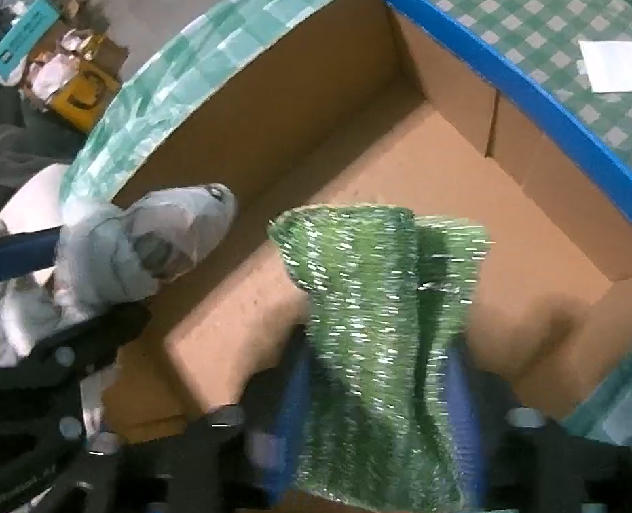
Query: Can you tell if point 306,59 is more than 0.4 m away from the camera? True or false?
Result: false
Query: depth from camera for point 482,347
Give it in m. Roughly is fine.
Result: about 0.24 m
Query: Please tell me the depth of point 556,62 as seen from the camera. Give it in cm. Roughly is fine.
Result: about 59 cm
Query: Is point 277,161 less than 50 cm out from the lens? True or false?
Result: true
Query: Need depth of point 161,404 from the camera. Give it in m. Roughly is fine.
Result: about 0.28 m
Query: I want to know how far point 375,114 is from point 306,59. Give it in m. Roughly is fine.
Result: about 0.08 m
